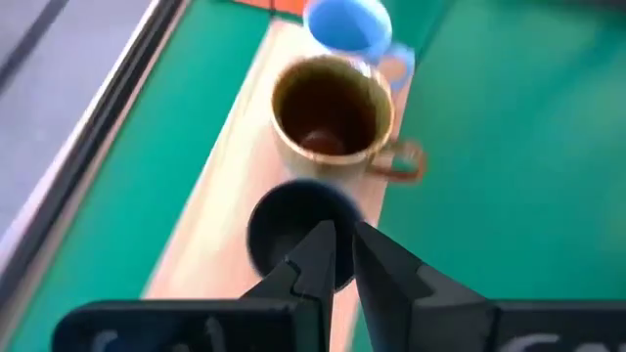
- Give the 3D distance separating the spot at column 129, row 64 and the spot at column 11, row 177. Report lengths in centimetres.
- 127.0 cm
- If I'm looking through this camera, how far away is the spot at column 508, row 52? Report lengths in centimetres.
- 47.7 cm
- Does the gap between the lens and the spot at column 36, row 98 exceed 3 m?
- nope
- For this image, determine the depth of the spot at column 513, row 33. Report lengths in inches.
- 19.3 in
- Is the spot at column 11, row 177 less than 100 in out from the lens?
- yep
